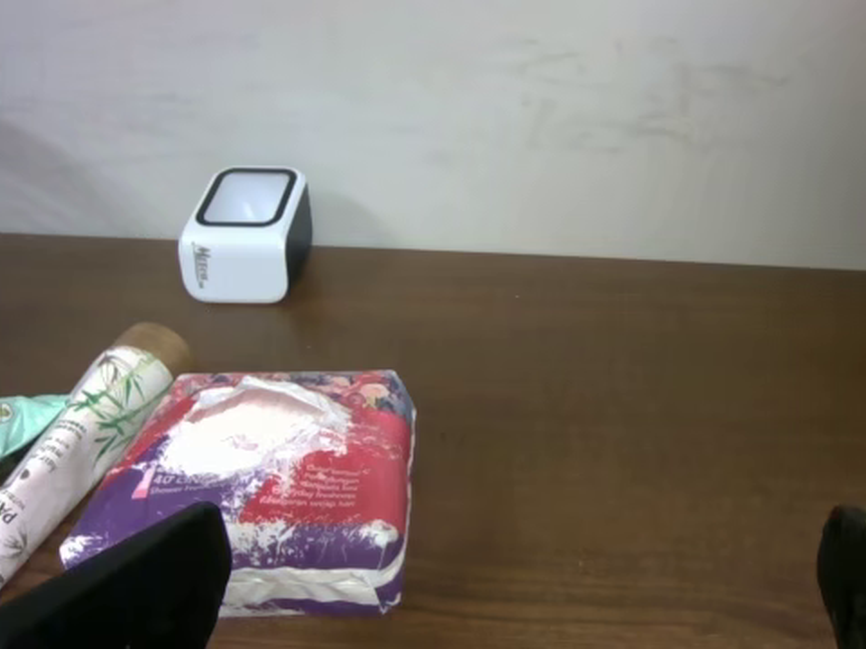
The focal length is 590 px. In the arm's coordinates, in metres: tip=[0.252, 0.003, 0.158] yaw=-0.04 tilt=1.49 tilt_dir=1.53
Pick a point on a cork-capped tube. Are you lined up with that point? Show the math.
Cork-capped tube: at (91, 424)
Where the gripper would land if lowered vertically: below the image
Error right in the image ~ -0.224 m
Error up in the image ~ 0.174 m
Image right, in the arm's axes = (cos(yaw), sin(yaw)) = (cos(-0.04), sin(-0.04)) = (0.999, -0.040)
Image up, in the arm's axes = (-sin(yaw), cos(yaw)) = (0.040, 0.999)
Move = error right * image right + error up * image up = -0.224 * (0.999, -0.040) + 0.174 * (0.040, 0.999) = (-0.217, 0.183) m
Target = tip + move = (0.252, 0.003) + (-0.217, 0.183) = (0.035, 0.186) m
Distance to move = sqrt((-0.217)**2 + 0.183**2) = 0.284 m
Lined up (within 0.02 m)? 0.284 >= 0.02, so no
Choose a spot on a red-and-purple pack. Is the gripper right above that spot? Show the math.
Red-and-purple pack: at (269, 478)
Where the gripper would land if lowered vertically: below the image
Error right in the image ~ -0.105 m
Error up in the image ~ 0.120 m
Image right, in the arm's axes = (cos(yaw), sin(yaw)) = (cos(-0.04), sin(-0.04)) = (0.999, -0.040)
Image up, in the arm's axes = (-sin(yaw), cos(yaw)) = (0.040, 0.999)
Move = error right * image right + error up * image up = -0.105 * (0.999, -0.040) + 0.120 * (0.040, 0.999) = (-0.100, 0.124) m
Target = tip + move = (0.252, 0.003) + (-0.100, 0.124) = (0.152, 0.127) m
Distance to move = sqrt((-0.100)**2 + 0.124**2) = 0.159 m
Lined up (within 0.02 m)? 0.159 >= 0.02, so no
